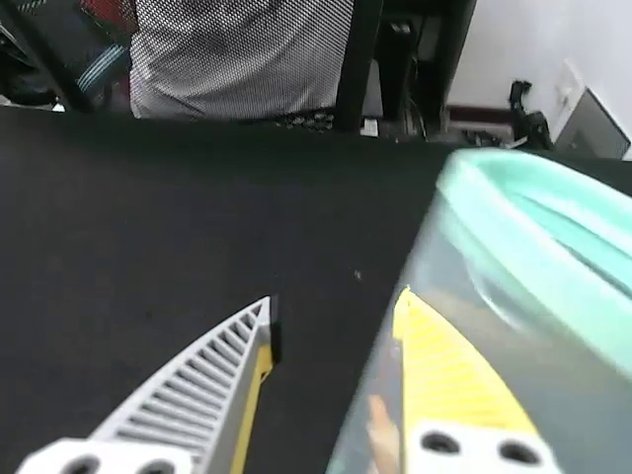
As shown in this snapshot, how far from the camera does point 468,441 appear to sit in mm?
71

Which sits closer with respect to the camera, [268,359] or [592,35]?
[268,359]

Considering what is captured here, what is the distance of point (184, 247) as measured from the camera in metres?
0.369

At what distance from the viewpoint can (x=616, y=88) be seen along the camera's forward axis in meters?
1.205

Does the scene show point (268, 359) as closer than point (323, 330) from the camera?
Yes

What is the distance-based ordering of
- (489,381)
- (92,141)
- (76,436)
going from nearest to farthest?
(489,381) < (76,436) < (92,141)

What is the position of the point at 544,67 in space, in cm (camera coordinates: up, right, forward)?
(58.3, 84.9, 159.8)

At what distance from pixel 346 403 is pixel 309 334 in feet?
0.175

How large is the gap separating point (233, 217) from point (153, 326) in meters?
0.119

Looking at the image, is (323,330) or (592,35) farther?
(592,35)

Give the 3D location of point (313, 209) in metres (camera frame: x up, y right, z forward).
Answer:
(0.020, 0.008, 0.405)

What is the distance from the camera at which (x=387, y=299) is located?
34.0 cm

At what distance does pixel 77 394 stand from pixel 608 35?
5.059ft

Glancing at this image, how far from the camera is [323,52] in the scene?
0.631m

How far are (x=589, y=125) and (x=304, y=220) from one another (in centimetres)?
127.7

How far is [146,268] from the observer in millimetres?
355

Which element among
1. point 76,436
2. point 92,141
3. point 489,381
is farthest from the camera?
point 92,141

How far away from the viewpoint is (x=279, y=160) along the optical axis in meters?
0.452

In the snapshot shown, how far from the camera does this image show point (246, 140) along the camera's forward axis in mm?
474

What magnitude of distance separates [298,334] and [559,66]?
5.237ft

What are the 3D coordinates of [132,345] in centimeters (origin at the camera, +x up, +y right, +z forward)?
(-7.7, -11.8, 30.8)

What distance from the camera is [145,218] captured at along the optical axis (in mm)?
393

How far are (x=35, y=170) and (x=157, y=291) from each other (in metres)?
0.206
